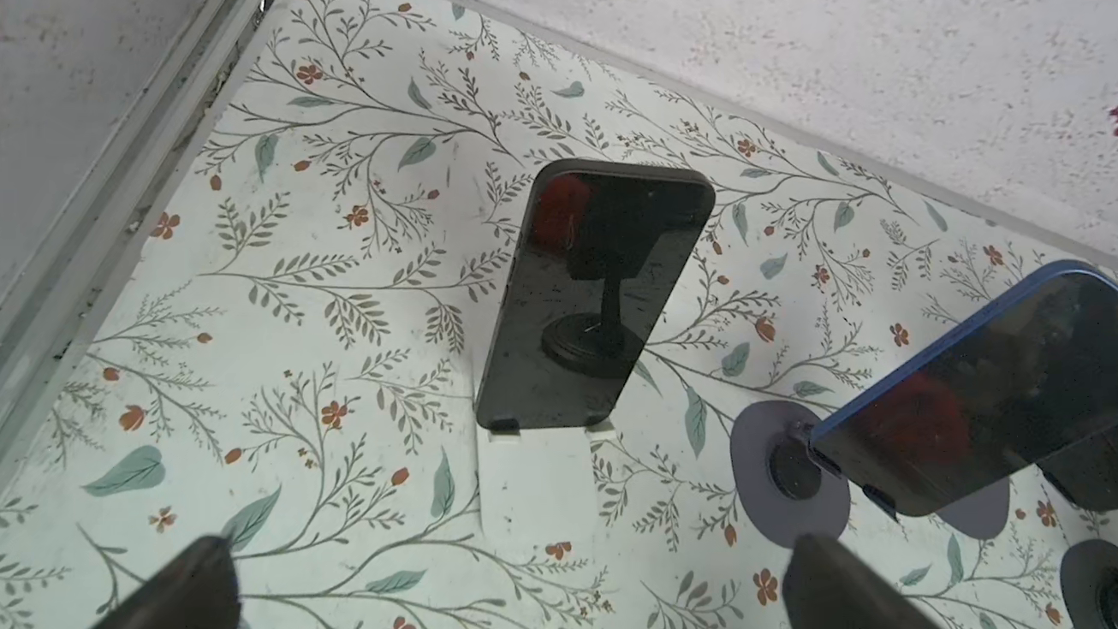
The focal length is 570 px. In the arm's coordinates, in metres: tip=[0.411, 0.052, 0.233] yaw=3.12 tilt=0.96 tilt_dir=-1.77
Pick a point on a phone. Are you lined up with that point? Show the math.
Phone: at (610, 220)
Where the gripper would land if lowered straight down: (419, 553)
Offset right in the image ≈ 0.049 m
Offset up in the image ≈ 0.104 m
Image right, in the arm's axes = (cos(yaw), sin(yaw)) = (cos(3.12), sin(3.12)) = (-1.000, 0.022)
Image up, in the arm's axes = (-sin(yaw), cos(yaw)) = (-0.022, -1.000)
Move = offset right × image right + offset up × image up = 0.049 × (-1.000, 0.022) + 0.104 × (-0.022, -1.000) = (-0.051, -0.103) m
Goal = tip + move = (0.411, 0.052) + (-0.051, -0.103) = (0.360, -0.051) m
Length of the move = √((-0.051)² + (-0.103)²) = 0.115 m
Lined up (within 0.02 m)? 0.115 ≥ 0.02, so no
